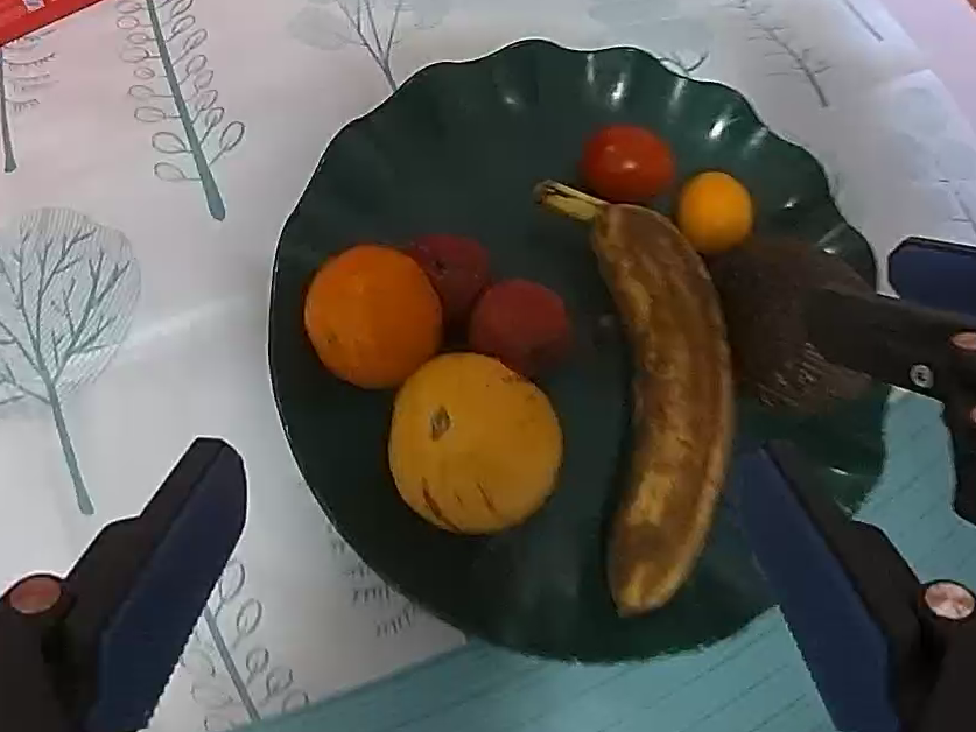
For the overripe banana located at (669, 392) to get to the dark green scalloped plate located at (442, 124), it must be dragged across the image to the left.
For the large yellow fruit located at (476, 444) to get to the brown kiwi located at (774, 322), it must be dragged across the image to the right.
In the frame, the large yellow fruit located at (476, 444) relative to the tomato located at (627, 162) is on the left.
